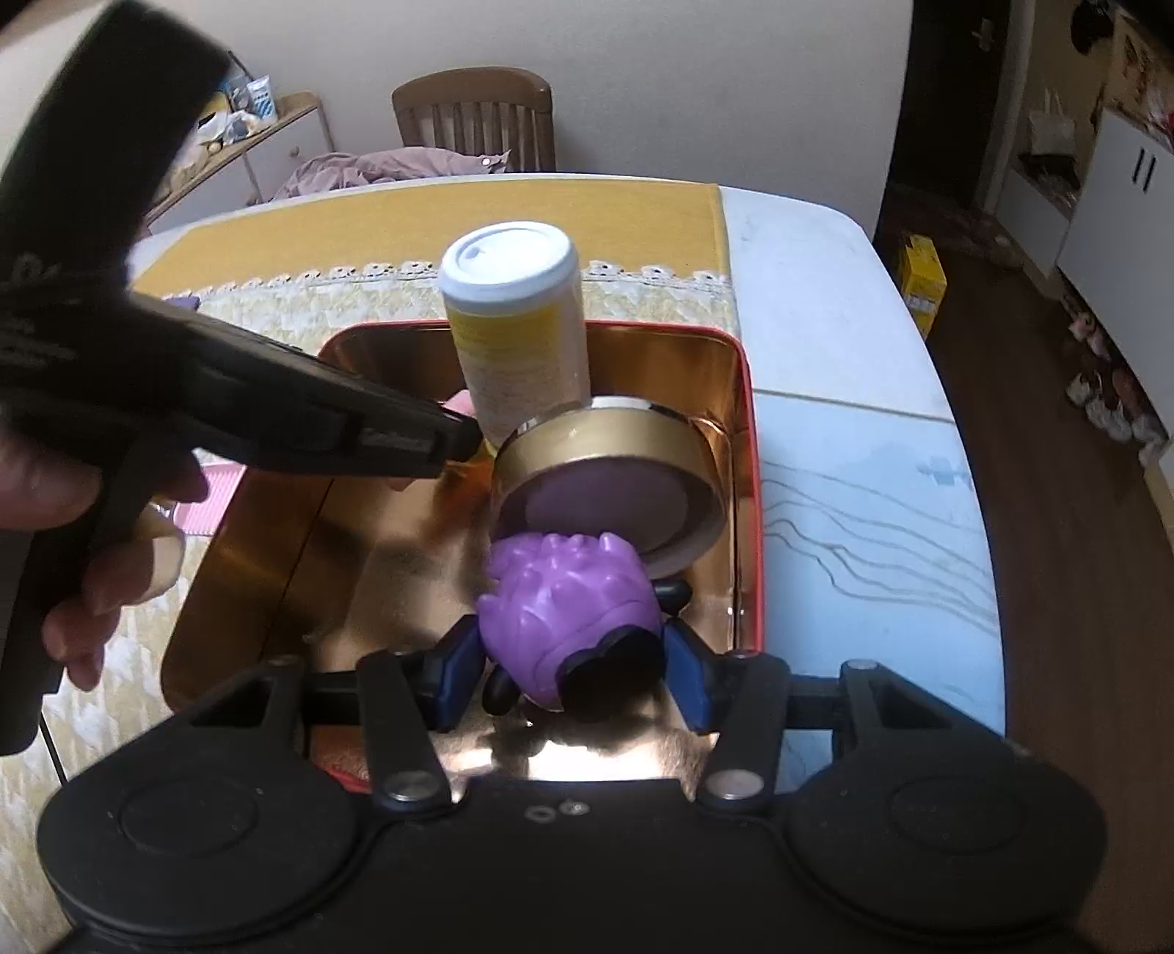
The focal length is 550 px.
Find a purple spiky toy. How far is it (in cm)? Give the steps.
Pixel: (572, 614)
Endpoints: (479, 626), (661, 625)
Size in the image = √((661 - 479)² + (626 - 625)²) = 182 px
Actual size ≈ 4.5 cm
Distance from the camera = focal length · actual size / size in the image = 550 · 4.5 / 182 = 13.6 cm
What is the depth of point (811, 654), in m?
0.19
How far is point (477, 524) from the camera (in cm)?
23.6
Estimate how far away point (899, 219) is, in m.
1.81
